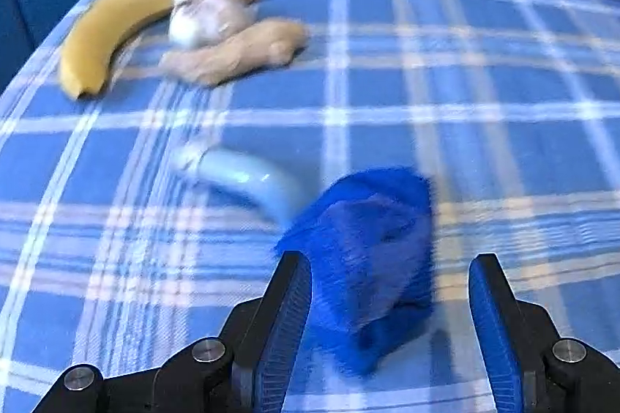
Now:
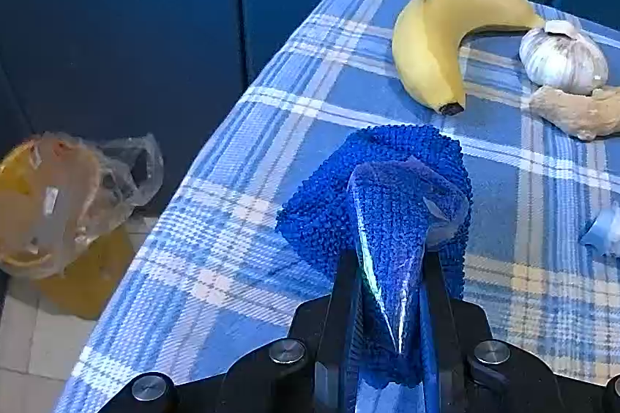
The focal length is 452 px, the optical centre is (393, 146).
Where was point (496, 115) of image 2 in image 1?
[141, 87]
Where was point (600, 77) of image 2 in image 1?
[228, 26]
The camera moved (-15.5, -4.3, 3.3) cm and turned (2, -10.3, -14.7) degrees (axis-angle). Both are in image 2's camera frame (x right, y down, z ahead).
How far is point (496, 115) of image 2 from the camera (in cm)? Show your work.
In image 1: (141, 87)
Lens distortion: too large to triangulate
Depth ~ 24.0 cm
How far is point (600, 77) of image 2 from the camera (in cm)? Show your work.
In image 1: (228, 26)
Lens distortion: too large to triangulate
Depth ~ 24.4 cm
